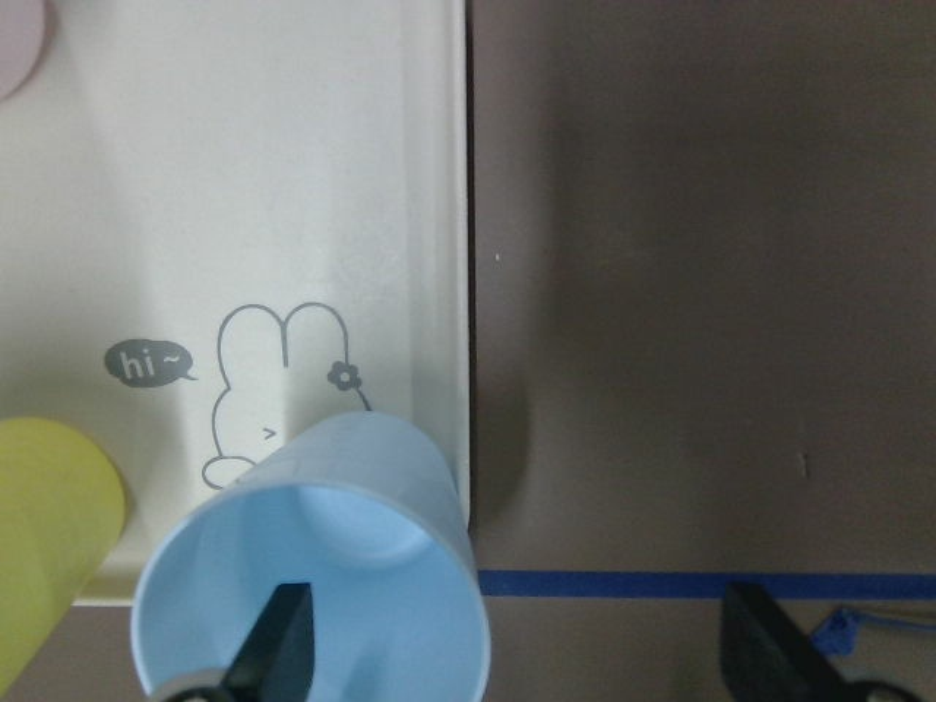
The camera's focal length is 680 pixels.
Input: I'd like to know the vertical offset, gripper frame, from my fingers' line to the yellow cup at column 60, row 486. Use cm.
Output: 1.6 cm up
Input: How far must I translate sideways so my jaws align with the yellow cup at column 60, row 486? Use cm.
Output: 12.9 cm to the left
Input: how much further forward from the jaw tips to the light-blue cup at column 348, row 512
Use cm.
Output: 6.6 cm
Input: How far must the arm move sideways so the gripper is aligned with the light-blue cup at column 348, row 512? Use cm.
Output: 5.4 cm to the left
